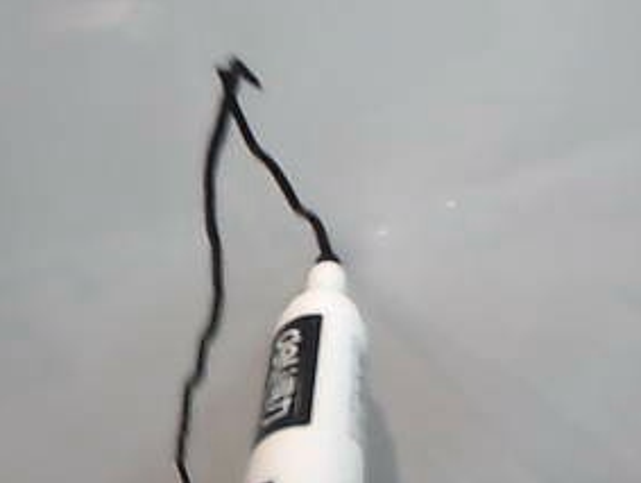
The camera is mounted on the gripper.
Q: How much further from the lens than the point at 451,207 is the point at 130,246?
Options: 22.7 cm | 4.2 cm | 7.4 cm | 13.0 cm
A: 4.2 cm
Q: Which sits closer to the camera, the point at 592,456 or the point at 300,434, in this frame?
Options: the point at 592,456 | the point at 300,434
A: the point at 300,434
Q: Which is closest to the camera between the point at 3,450 and the point at 146,69?
Options: the point at 3,450 | the point at 146,69
A: the point at 146,69
Q: Estimate the camera's range to the point at 449,304.
Options: 17.9 cm | 8.3 cm | 26.2 cm | 12.2 cm
A: 17.9 cm
Q: If you measured straight from the point at 130,246 to the point at 592,456 with a ruler, what would you get?
Options: 10.1 cm | 21.8 cm | 14.9 cm
A: 10.1 cm
